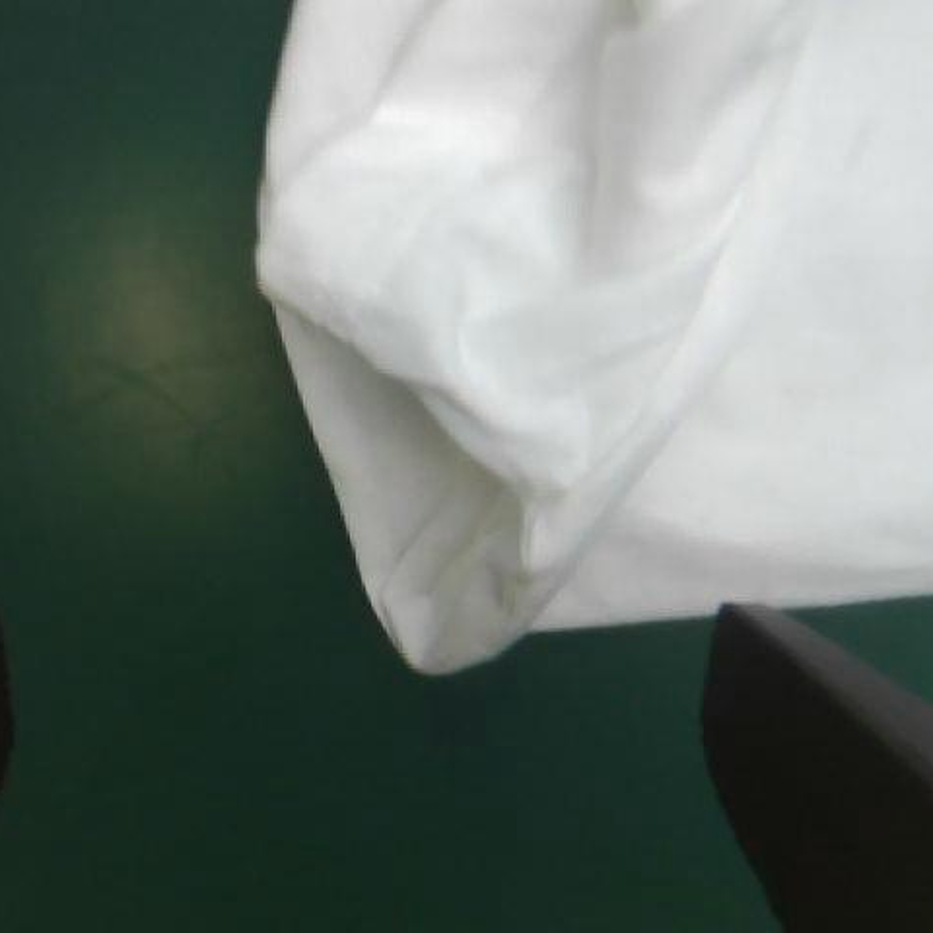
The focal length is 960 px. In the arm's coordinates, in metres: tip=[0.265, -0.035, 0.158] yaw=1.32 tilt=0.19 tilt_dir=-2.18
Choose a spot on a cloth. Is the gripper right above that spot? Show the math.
Cloth: pixel (622, 273)
Going straight down, the gripper lands at: (428, 459)
Error right in the image ≈ 0.036 m
Error up in the image ≈ 0.038 m
Image right, in the arm's axes = (cos(yaw), sin(yaw)) = (cos(1.32), sin(1.32)) = (0.248, 0.969)
Image up, in the arm's axes = (-sin(yaw), cos(yaw)) = (-0.969, 0.248)
Move = error right × image right + error up × image up = 0.036 × (0.248, 0.969) + 0.038 × (-0.969, 0.248) = (-0.028, 0.044) m
New position = tip + move = (0.265, -0.035) + (-0.028, 0.044) = (0.237, 0.009) m
Distance to move = √((-0.028)² + 0.044²) = 0.052 m
Lined up (within 0.02 m)? 0.052 ≥ 0.02, so no
